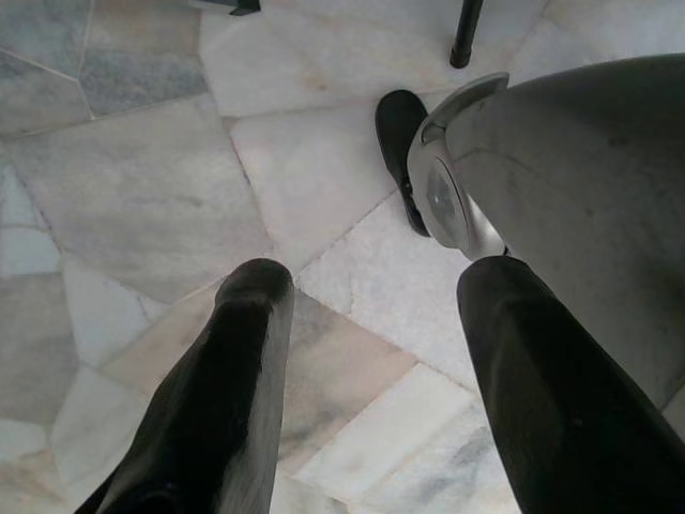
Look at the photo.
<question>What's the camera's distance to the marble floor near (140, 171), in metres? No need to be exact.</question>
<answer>The camera is 0.61 m from the marble floor near (140, 171).</answer>
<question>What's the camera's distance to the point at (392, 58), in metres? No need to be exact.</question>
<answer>The camera is 0.55 m from the point at (392, 58).</answer>
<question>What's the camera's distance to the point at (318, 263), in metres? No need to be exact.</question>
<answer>The camera is 0.63 m from the point at (318, 263).</answer>
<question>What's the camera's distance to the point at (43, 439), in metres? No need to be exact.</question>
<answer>The camera is 0.81 m from the point at (43, 439).</answer>
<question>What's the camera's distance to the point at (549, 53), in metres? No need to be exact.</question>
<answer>The camera is 0.54 m from the point at (549, 53).</answer>
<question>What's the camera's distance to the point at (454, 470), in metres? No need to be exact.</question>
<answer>The camera is 0.72 m from the point at (454, 470).</answer>
